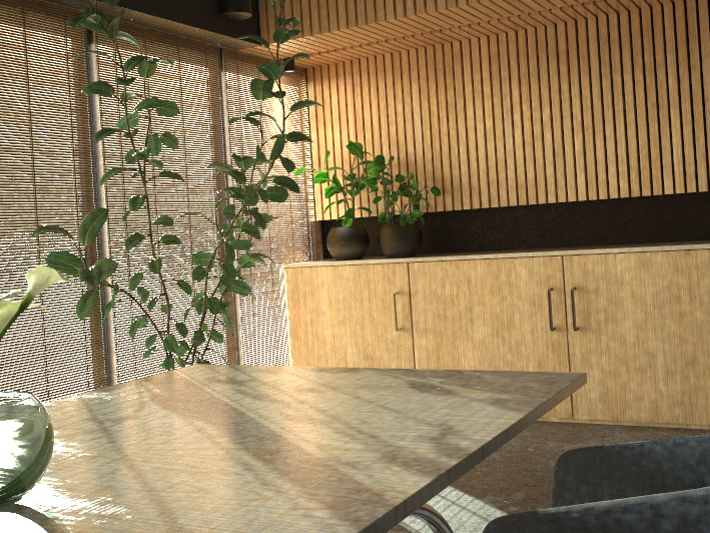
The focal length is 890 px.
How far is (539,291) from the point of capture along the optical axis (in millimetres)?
6731

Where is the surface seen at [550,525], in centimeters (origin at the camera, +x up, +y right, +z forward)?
(-57, 43, 202)

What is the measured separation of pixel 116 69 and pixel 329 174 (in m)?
2.68

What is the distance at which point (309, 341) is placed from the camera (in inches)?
302

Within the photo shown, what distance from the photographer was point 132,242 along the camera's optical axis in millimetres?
5473

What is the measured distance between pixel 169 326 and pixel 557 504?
3.65 metres

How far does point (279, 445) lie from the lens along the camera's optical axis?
2467mm

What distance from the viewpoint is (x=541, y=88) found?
23.7ft

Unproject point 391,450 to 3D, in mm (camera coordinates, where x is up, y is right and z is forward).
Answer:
(-479, 93, 2348)

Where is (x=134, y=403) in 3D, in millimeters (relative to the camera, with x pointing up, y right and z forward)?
(-503, -812, 3247)

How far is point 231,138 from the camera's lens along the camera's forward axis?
23.3 ft

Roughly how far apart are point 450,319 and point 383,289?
0.62m

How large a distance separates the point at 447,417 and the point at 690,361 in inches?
162

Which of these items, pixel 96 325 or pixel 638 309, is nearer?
pixel 96 325

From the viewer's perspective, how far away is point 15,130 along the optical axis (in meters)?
5.14

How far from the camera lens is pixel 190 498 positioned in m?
2.00

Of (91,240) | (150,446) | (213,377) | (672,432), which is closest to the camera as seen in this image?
(150,446)

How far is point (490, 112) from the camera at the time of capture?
24.4 feet

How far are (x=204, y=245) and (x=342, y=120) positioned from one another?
6.74 ft

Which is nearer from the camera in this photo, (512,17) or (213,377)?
(213,377)

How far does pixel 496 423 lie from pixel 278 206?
5309 mm

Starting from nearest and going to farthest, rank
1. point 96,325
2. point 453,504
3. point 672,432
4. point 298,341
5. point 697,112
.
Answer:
point 453,504 → point 96,325 → point 672,432 → point 697,112 → point 298,341

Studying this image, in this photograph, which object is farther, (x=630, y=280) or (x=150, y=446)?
(x=630, y=280)
